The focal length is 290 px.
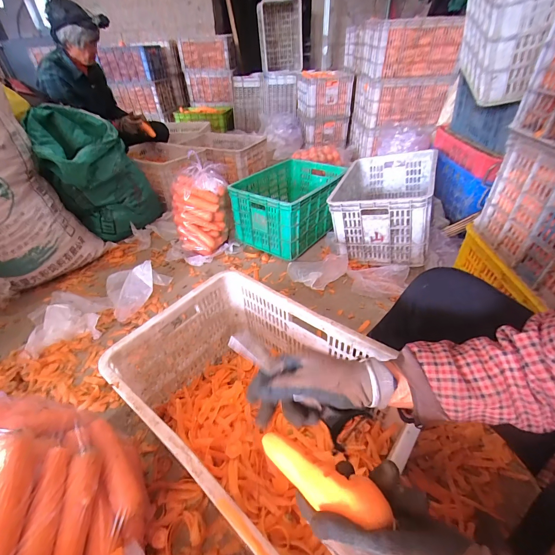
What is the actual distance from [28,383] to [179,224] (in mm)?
716

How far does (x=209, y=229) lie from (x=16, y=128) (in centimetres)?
74.5

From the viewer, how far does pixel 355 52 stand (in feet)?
6.555

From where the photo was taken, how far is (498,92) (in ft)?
2.838

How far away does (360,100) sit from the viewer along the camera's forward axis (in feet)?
6.353

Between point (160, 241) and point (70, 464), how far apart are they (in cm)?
112.3

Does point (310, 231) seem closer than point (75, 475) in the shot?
No

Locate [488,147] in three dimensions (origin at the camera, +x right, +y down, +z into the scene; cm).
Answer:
(83.0, -51.3, 112.8)

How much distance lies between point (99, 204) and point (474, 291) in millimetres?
1395

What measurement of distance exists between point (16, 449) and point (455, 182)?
1.562 meters

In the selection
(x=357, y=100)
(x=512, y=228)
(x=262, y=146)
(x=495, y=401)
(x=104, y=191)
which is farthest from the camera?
(x=357, y=100)

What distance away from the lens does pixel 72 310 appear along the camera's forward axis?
962 mm

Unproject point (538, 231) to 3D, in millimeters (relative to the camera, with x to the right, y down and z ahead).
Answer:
(555, -97, 611)

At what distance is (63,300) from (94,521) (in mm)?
722

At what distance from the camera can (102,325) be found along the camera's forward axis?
0.964 meters

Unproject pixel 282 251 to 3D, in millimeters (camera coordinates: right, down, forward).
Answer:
(23, -107, 1198)

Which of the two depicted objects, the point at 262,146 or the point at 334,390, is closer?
the point at 334,390

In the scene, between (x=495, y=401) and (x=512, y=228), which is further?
(x=512, y=228)

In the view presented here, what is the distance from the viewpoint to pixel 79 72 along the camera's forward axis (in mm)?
1526

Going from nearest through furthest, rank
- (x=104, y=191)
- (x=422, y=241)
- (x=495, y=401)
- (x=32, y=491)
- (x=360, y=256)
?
1. (x=495, y=401)
2. (x=32, y=491)
3. (x=422, y=241)
4. (x=360, y=256)
5. (x=104, y=191)

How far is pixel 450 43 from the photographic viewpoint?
1555mm

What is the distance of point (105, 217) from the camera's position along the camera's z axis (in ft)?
4.236

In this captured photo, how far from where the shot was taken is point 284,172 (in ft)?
4.723
